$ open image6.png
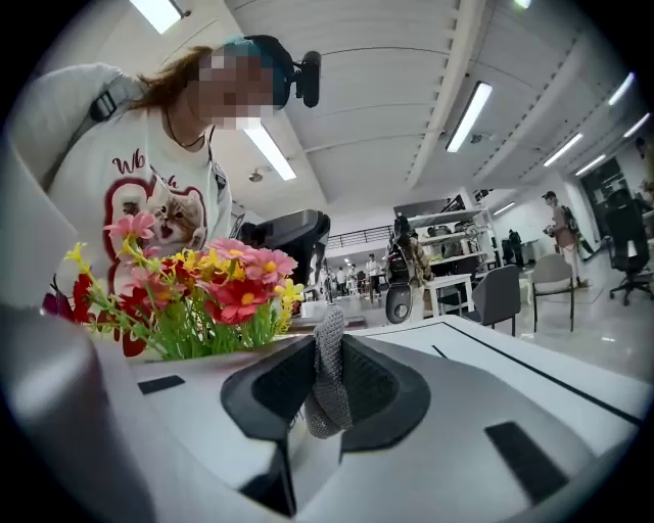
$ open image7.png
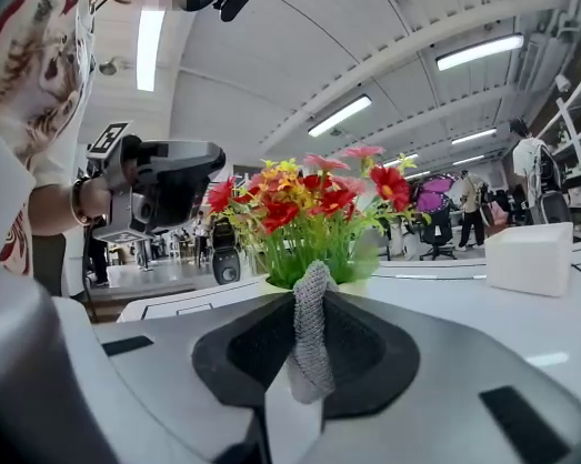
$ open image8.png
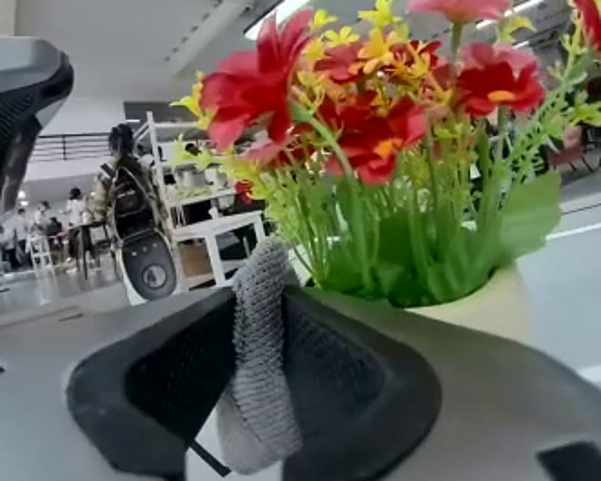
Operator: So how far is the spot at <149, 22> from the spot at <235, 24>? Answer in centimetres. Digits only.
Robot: 104
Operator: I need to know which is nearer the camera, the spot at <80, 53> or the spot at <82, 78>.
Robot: spot at <80, 53>
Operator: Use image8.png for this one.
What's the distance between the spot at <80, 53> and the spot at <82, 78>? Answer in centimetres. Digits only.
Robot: 62
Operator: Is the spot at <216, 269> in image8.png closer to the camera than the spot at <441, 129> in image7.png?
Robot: yep
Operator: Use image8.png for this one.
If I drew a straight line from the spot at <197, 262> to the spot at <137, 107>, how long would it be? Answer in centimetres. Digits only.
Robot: 332
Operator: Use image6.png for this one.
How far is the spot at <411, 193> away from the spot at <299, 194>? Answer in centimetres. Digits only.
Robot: 286
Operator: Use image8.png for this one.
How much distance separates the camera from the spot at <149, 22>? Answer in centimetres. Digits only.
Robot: 198
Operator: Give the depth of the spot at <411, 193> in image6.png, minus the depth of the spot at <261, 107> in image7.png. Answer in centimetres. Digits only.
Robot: 128
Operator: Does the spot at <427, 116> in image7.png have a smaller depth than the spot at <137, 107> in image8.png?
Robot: yep
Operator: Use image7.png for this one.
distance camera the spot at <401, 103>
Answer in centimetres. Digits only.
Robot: 216
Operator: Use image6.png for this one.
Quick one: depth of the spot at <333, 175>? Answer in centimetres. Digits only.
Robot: 277
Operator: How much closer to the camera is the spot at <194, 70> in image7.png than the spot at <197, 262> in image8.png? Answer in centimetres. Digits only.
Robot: 142
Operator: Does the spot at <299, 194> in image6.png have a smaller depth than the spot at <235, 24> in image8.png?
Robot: nope
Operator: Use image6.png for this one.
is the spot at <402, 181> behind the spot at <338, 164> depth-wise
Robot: yep
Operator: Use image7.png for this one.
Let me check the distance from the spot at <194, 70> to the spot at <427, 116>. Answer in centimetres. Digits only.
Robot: 416
